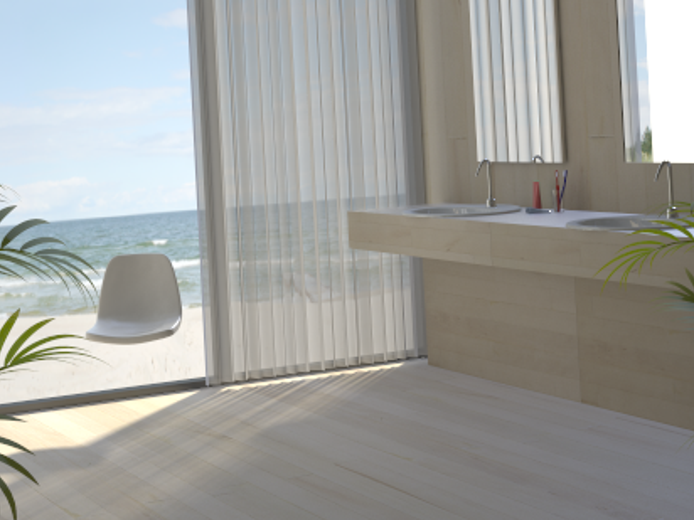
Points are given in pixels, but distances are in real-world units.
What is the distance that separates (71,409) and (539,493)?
251cm

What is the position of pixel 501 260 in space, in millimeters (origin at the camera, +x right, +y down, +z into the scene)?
(607, -4, 5953)

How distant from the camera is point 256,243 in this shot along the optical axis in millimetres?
6964

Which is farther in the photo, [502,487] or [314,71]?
[314,71]

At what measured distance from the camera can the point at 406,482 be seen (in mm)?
5096

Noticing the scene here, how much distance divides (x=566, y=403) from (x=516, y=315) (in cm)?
51

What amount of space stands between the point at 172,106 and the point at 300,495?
1242 centimetres

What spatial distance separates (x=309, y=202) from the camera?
705cm

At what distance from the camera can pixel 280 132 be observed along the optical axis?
22.8 ft

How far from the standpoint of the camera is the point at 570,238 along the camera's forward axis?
554 centimetres

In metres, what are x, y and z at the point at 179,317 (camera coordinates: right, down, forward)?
(-0.71, 0.24, 6.39)

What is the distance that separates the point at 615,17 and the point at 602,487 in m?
2.03

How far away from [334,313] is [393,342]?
335 millimetres

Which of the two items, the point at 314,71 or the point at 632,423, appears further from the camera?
the point at 314,71

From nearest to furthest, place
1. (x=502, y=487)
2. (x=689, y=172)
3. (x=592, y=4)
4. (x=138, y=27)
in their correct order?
(x=502, y=487) → (x=689, y=172) → (x=592, y=4) → (x=138, y=27)

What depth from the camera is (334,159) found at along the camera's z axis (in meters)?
7.09

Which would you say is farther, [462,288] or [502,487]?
[462,288]

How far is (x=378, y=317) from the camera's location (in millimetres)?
7263

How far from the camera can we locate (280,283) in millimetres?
6988

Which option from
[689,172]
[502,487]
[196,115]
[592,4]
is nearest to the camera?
[502,487]

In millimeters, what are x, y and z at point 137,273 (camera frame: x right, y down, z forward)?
(-910, 57, 6479)

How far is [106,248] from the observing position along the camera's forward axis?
17.0 m

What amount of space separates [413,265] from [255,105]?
1161 millimetres
